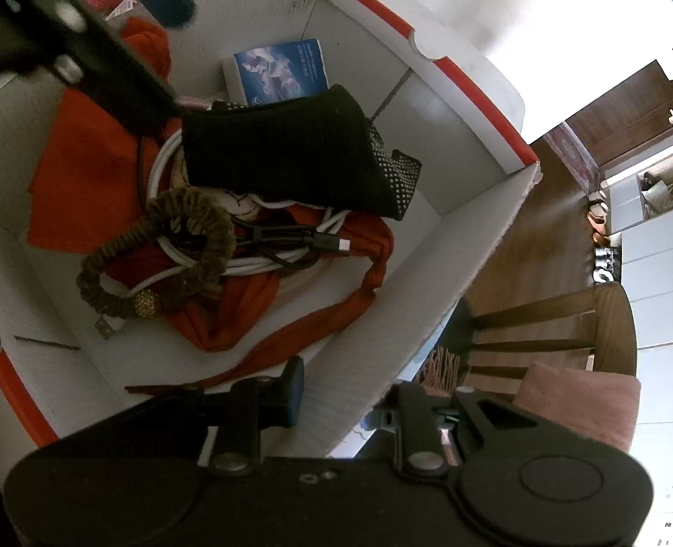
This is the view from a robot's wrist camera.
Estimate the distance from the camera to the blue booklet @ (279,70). approximately 19.8 cm
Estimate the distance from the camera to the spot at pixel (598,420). approximately 29.8 cm
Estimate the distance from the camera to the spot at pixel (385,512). approximately 4.1 cm
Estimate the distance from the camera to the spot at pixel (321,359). approximately 17.8 cm
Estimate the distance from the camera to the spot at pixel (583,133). approximately 205.8 cm
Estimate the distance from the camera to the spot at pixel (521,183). approximately 15.5 cm
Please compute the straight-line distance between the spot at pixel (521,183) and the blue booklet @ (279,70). approximately 17.4 cm
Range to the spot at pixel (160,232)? approximately 12.7 cm
